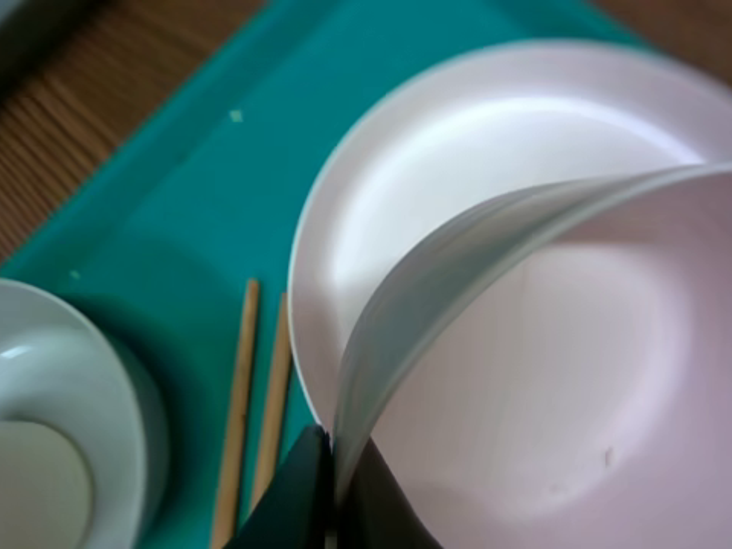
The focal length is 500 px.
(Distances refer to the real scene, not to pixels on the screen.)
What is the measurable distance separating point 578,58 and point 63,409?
0.781 ft

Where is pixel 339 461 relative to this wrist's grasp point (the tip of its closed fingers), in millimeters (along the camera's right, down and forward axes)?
(2, -5, -17)

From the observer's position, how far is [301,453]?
80 mm

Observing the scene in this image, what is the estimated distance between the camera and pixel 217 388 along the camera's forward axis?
0.19 meters

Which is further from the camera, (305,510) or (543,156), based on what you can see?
(543,156)

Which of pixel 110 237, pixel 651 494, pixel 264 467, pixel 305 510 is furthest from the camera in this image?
pixel 110 237

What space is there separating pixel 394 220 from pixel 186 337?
0.10 m

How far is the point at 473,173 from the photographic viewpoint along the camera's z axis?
0.20 m

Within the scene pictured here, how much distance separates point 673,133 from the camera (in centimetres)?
19.3

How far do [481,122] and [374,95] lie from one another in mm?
47

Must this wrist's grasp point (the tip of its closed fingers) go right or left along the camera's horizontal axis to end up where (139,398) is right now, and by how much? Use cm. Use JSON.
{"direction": "left", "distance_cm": 6.7}

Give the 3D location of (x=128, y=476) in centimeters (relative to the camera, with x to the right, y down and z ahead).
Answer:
(-8.8, 7.5, 17.7)

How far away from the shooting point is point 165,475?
17.6 centimetres

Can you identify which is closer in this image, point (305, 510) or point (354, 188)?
point (305, 510)

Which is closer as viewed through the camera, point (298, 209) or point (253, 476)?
point (253, 476)

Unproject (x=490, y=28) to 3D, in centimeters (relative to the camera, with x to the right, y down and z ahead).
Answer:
(5.3, -10.6, 21.4)

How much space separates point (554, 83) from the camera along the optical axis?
193 mm

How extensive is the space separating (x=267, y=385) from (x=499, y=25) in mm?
178

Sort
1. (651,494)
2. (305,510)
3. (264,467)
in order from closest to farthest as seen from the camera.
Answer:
1. (305,510)
2. (651,494)
3. (264,467)

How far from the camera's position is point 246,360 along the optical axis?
185 mm

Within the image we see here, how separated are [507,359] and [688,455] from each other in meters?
0.05

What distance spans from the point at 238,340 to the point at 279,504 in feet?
0.44

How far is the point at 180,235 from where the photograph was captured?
0.20 metres

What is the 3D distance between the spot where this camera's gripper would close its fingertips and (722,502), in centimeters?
9.1

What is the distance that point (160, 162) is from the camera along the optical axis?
203 millimetres

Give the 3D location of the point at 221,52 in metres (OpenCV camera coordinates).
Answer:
(-0.060, -0.093, 0.202)

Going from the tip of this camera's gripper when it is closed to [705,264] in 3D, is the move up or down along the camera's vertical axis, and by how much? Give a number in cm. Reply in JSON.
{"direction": "up", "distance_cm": 3.7}
